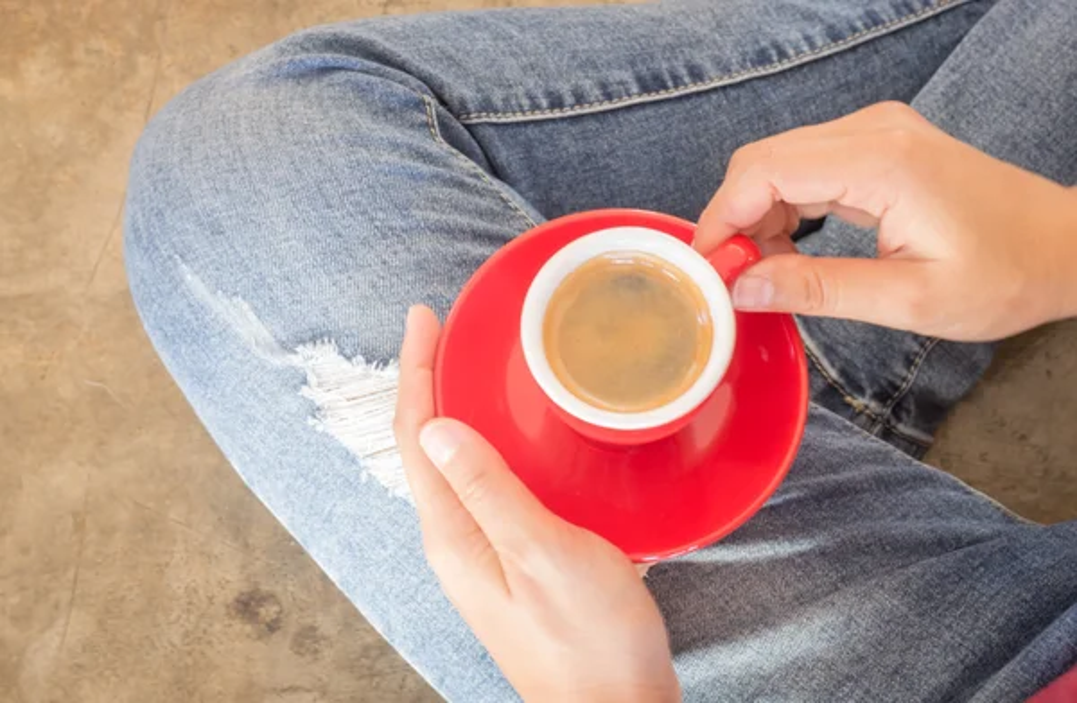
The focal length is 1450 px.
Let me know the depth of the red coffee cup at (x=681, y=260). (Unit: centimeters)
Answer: ~48.9 centimeters
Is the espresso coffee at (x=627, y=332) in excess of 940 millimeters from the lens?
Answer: no
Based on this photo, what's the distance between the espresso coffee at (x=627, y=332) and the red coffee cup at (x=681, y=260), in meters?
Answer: ~0.036 meters
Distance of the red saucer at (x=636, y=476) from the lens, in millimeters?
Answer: ~509 millimeters
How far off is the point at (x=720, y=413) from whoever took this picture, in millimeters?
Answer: ~516 millimeters
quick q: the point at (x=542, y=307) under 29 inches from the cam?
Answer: yes
